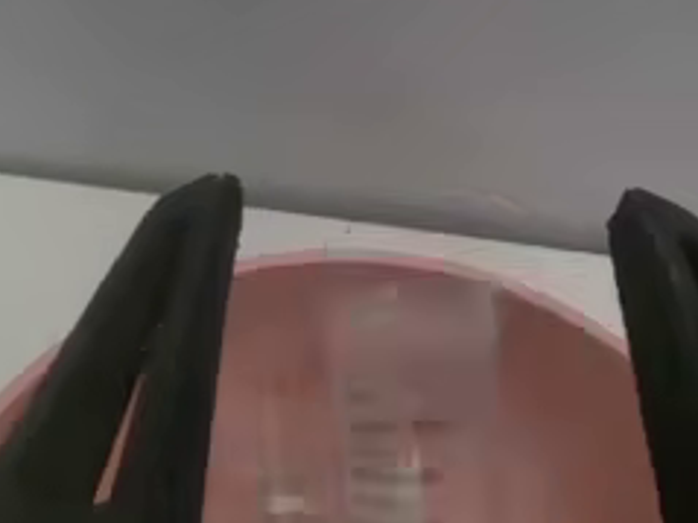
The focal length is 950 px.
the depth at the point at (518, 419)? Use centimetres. 19.5cm
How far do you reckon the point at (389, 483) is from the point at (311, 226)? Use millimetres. 93mm
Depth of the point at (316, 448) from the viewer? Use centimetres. 20.6cm
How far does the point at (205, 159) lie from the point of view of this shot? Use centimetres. 27.1cm
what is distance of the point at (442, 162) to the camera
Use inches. 10.2in
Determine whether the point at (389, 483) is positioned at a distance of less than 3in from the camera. No
